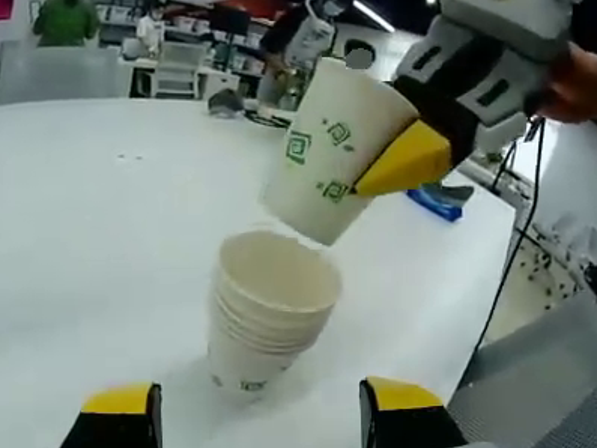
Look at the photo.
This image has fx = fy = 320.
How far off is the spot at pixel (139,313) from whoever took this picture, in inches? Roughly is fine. 10 in
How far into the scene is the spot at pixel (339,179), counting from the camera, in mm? 151 mm
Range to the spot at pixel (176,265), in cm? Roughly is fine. 32 cm
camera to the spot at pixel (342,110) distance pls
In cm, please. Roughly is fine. 14 cm
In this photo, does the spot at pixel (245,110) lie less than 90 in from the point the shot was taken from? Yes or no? yes
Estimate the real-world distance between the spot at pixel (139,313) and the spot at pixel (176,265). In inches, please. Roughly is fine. 3 in
